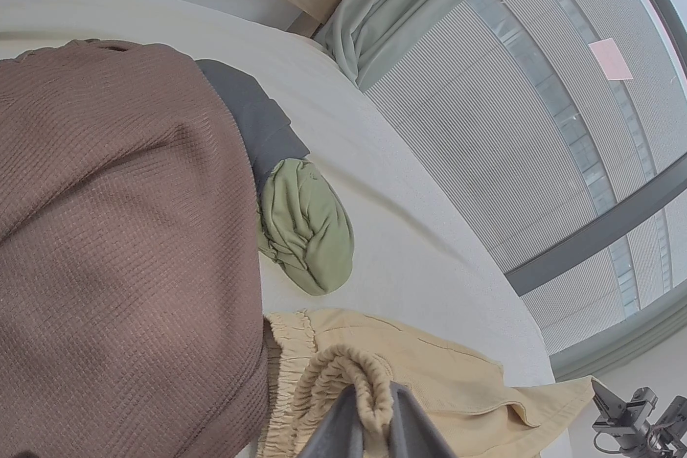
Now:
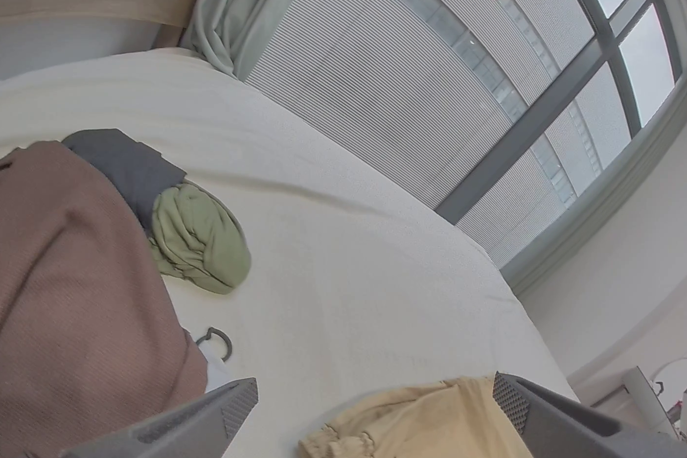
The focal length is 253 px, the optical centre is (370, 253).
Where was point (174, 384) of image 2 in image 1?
[236, 391]
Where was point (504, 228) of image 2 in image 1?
[560, 315]
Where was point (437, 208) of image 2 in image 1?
[507, 273]
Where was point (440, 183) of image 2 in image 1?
[514, 250]
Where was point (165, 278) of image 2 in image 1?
[259, 253]
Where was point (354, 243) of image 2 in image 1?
[436, 285]
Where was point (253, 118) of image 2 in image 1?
[365, 128]
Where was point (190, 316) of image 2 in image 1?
[270, 308]
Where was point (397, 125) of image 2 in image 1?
[489, 180]
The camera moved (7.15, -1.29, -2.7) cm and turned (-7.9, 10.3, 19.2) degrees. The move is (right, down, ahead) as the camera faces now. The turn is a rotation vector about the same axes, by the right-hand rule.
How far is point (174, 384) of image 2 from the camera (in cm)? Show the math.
Same point in image 1: (236, 391)
Lens distortion: too large to triangulate
Estimated depth ≈ 13.5 cm
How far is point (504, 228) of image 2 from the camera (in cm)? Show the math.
Same point in image 1: (560, 315)
Lens distortion: too large to triangulate
Estimated depth ≈ 161.1 cm
